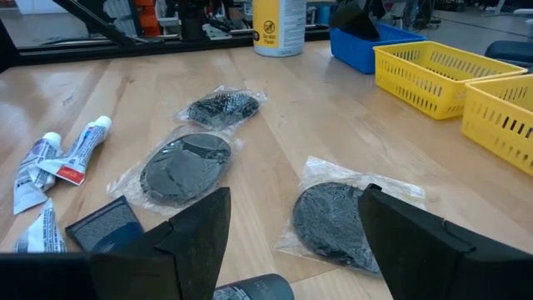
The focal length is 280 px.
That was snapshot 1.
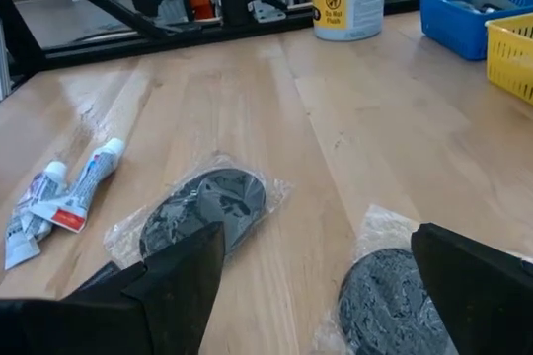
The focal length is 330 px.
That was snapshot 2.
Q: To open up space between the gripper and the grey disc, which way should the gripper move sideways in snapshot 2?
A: left
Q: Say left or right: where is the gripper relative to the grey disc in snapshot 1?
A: right
